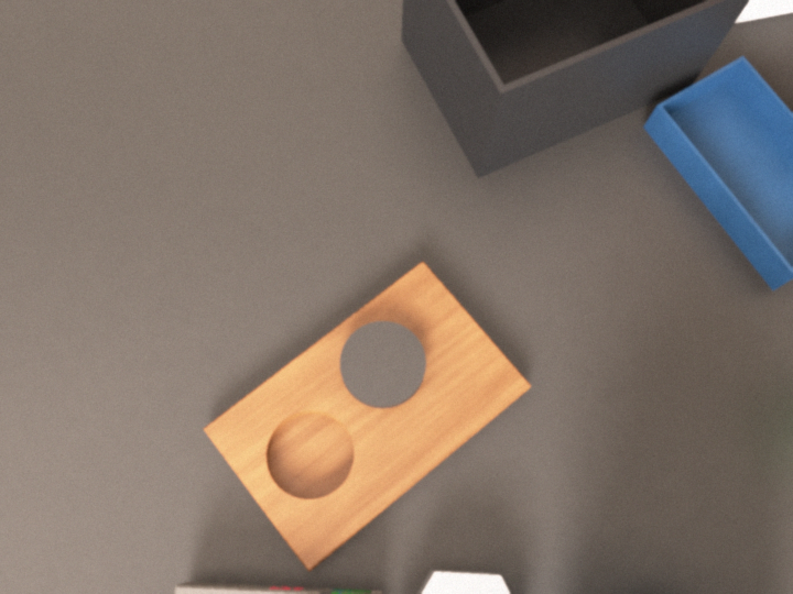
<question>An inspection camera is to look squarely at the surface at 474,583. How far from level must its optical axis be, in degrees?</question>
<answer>90</answer>
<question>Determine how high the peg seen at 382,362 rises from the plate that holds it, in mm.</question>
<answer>6</answer>
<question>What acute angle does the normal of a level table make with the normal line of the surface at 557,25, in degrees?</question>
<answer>0</answer>
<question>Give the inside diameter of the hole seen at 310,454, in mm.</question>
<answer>32</answer>
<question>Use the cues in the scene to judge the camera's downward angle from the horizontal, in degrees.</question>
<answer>73</answer>
